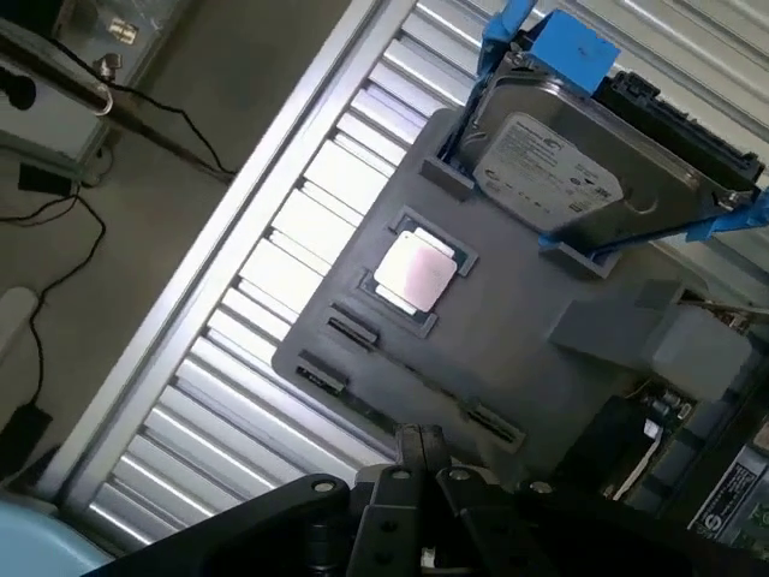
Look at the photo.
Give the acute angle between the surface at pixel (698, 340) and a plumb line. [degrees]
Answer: Around 84 degrees.
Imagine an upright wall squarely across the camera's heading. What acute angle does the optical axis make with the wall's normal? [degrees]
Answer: Around 90 degrees.
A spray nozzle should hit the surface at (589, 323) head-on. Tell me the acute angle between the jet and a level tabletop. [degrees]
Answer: Around 3 degrees.
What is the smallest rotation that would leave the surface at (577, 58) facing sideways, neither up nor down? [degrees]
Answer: Around 83 degrees.
